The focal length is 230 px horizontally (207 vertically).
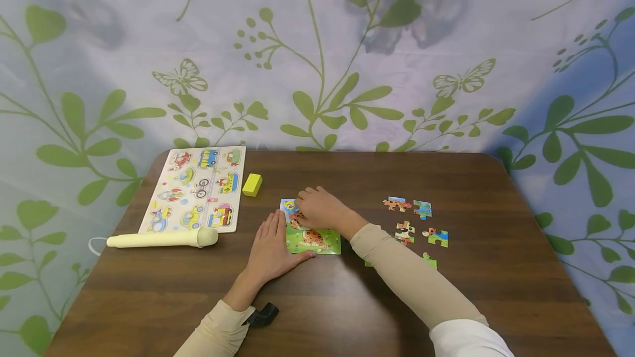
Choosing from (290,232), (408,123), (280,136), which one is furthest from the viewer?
(280,136)

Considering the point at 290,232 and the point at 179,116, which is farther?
the point at 179,116

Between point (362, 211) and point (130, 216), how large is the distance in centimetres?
57.5

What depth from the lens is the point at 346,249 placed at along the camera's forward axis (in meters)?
0.517

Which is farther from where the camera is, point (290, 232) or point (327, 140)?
point (327, 140)

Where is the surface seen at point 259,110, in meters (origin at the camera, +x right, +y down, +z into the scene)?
(-0.137, -0.196, 0.592)

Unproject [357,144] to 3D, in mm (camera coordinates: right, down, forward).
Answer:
(128, -113, 682)

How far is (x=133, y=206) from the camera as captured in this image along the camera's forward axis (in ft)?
1.939

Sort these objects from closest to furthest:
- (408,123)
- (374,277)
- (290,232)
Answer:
(374,277), (290,232), (408,123)

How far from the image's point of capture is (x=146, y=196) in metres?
0.607

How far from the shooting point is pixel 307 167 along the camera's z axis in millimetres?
679

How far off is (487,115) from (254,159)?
0.626 metres

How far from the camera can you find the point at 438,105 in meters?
0.557

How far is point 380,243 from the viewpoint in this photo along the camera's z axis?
0.404 metres

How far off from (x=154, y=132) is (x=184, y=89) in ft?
0.641

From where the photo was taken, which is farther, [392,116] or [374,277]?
[392,116]

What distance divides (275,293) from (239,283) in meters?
0.081

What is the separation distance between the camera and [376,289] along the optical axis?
479 millimetres

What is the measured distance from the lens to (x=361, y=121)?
2.003 ft

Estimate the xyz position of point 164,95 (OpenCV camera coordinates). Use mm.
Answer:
(-363, -226, 566)

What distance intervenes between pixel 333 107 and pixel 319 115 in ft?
0.138

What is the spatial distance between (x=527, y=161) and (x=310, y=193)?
58.8 cm

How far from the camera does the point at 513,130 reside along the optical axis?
2.050ft
